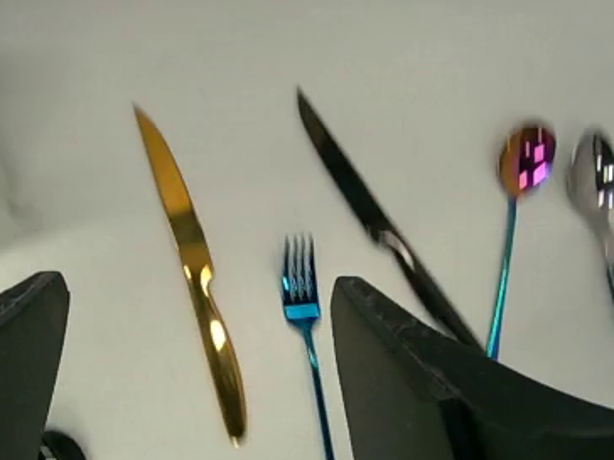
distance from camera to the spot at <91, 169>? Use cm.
39.5
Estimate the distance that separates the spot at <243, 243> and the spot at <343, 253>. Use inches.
2.6
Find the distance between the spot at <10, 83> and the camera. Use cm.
39.1
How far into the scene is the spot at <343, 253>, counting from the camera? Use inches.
17.1
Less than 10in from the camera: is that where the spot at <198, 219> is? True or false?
false
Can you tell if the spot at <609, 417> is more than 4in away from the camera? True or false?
false
